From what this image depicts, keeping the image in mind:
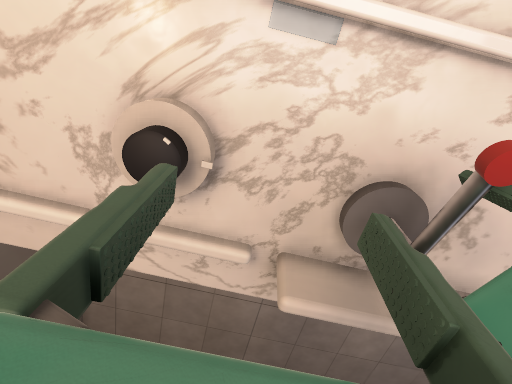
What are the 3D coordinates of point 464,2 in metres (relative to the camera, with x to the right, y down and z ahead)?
(0.208, -0.189, 0.268)

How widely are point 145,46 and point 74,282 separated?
30.3cm

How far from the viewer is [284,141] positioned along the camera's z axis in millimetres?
337

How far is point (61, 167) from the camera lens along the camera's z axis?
368 millimetres

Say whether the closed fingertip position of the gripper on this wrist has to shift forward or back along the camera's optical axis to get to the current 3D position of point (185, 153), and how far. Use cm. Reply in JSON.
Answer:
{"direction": "forward", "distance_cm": 16.5}

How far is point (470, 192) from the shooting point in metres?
0.228

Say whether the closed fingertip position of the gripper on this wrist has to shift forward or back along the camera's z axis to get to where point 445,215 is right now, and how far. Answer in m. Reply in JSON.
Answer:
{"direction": "forward", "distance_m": 0.101}

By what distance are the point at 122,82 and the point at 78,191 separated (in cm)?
17.3

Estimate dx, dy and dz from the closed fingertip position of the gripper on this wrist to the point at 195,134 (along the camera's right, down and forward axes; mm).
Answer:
(-78, -75, 165)

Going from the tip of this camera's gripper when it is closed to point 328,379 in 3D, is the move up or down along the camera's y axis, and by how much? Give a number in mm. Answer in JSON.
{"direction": "down", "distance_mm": 23}

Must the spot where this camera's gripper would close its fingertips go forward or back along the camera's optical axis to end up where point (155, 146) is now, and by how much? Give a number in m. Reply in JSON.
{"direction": "forward", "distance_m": 0.140}

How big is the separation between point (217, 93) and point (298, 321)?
1707mm

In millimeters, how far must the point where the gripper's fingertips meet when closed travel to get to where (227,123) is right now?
212

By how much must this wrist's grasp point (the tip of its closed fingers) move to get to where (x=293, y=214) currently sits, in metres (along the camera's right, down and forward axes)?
(0.045, 0.023, 0.235)

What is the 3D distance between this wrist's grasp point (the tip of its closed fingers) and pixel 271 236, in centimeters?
25.9

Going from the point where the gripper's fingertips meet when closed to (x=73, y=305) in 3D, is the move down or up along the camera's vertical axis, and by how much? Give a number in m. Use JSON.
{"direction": "down", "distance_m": 0.023}

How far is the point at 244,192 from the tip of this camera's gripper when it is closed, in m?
0.225

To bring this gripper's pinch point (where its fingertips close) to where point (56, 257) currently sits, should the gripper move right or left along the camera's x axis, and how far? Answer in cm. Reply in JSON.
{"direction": "left", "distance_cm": 5.9}

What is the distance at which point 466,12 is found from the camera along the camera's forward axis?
10.68 inches

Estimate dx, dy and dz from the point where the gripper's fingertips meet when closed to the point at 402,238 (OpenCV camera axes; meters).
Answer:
(0.059, 0.013, -0.022)
